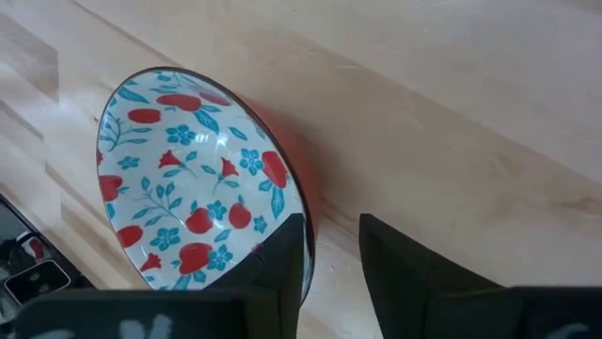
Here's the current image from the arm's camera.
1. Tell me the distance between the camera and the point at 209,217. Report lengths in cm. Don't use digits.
Eighteen centimetres.
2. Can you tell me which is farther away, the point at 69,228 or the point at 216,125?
The point at 69,228.
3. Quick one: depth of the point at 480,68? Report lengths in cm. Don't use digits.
Eleven centimetres.
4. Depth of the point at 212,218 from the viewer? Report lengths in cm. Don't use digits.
Eighteen centimetres.
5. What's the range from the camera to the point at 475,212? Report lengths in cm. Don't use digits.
Thirteen centimetres.
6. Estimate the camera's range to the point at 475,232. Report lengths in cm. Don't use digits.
Thirteen centimetres.
